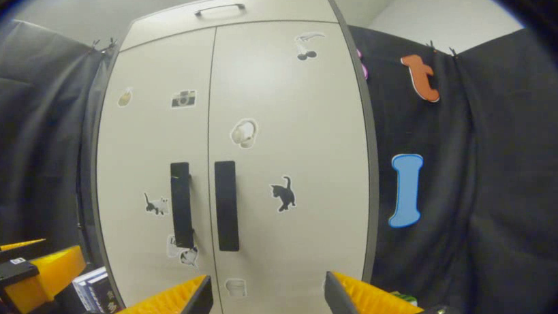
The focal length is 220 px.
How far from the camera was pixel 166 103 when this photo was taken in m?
0.337

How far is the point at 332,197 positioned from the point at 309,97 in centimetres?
18.3

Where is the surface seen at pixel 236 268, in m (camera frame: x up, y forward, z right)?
(-0.201, 0.301, -0.068)

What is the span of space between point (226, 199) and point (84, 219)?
26.00 inches

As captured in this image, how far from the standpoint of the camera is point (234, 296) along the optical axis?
11.55 inches

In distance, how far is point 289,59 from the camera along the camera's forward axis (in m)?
0.352

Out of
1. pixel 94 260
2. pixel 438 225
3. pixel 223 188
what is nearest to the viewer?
pixel 223 188

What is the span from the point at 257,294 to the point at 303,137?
0.303 m

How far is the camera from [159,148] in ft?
1.070

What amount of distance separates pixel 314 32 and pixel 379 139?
48.9 cm

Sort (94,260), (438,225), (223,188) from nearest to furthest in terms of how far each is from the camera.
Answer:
(223,188) → (94,260) → (438,225)

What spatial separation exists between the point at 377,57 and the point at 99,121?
3.105 ft

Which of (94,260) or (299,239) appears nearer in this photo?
(299,239)

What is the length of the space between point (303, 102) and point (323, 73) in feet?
0.249

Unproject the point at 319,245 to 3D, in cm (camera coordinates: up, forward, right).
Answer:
(-15.2, 30.3, 6.5)

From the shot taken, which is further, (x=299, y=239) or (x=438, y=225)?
(x=438, y=225)

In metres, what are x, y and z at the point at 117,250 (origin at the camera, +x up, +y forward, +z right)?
(-0.196, 0.298, -0.317)

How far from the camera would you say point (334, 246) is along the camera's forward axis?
302 millimetres

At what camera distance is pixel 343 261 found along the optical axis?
297 mm

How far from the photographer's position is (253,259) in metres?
0.303

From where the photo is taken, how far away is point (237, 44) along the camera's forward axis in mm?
358

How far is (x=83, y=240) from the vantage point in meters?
0.473
